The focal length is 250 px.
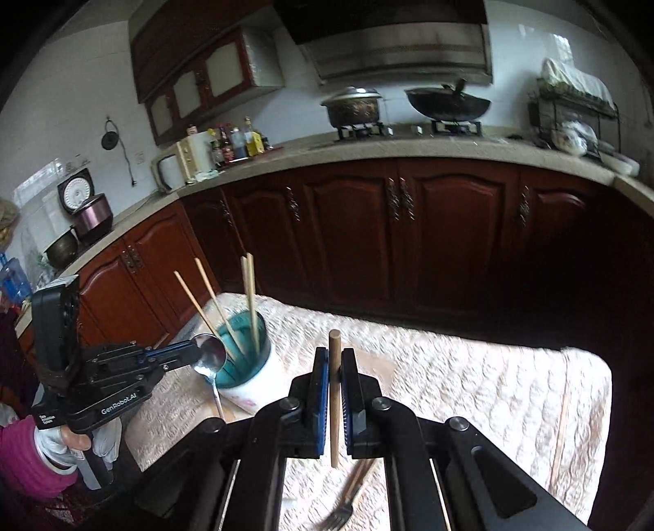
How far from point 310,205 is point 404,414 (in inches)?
36.61

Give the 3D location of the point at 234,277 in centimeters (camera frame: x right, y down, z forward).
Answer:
(-58.5, -6.4, 144.3)

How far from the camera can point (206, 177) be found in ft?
3.48

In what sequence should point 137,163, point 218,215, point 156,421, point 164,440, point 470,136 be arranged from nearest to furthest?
1. point 164,440
2. point 156,421
3. point 470,136
4. point 218,215
5. point 137,163

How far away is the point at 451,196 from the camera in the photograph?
693mm

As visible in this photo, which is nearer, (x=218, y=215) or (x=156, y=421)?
(x=156, y=421)

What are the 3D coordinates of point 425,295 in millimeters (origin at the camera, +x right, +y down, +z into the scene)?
(384, 32, 978)

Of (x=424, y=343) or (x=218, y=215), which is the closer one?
(x=424, y=343)

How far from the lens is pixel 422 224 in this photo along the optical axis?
0.80 meters

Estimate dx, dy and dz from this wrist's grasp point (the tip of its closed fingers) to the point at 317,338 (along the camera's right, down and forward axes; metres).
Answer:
(-0.025, 0.052, 0.304)

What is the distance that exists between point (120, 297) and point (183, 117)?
1.17 metres

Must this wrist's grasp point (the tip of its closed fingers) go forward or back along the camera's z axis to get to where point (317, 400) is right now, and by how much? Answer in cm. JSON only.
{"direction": "back", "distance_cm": 3.8}

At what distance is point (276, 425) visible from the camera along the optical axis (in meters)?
0.08

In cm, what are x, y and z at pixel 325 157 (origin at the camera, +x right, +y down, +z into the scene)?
(-1.9, -43.9, 76.2)

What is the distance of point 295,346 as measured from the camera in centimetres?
44.6

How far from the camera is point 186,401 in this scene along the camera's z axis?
1.303 ft

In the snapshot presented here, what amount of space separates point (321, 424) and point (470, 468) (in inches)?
2.17

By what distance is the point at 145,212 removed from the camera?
1011 mm

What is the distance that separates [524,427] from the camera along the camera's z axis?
0.761ft

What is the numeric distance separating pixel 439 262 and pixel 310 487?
2.683ft

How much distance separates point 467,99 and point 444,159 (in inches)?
10.51

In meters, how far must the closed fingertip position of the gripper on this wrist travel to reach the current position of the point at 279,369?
0.26

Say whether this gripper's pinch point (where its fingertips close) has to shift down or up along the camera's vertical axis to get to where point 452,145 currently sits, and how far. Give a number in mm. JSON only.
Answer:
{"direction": "up", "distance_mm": 448}

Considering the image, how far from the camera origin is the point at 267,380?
32.2 centimetres

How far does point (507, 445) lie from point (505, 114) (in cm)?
132.4

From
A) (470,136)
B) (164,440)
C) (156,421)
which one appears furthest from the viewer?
(470,136)
